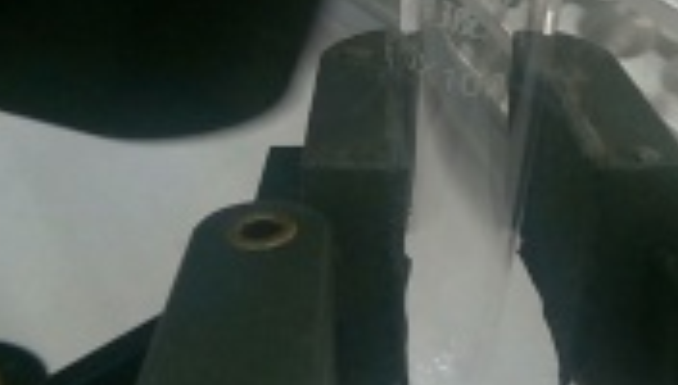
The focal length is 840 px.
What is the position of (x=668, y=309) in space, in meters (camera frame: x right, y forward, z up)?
(0.031, 0.079, -0.011)

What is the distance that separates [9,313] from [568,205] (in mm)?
169

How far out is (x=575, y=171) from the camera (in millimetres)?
78

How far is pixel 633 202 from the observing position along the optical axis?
7.4 centimetres

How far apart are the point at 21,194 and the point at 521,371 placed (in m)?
0.140

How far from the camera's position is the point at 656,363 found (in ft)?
0.268

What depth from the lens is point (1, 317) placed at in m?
0.213

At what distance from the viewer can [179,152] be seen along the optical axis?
235mm

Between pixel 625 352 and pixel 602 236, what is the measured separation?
1.3cm

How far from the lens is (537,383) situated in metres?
0.188

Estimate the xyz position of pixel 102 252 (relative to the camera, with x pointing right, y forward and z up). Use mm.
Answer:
(-60, 220, -15)

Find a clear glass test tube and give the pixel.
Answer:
(491, 17)

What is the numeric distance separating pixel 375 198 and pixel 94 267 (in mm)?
156

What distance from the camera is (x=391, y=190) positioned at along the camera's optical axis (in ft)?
0.253

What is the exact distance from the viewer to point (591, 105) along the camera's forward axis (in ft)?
0.269
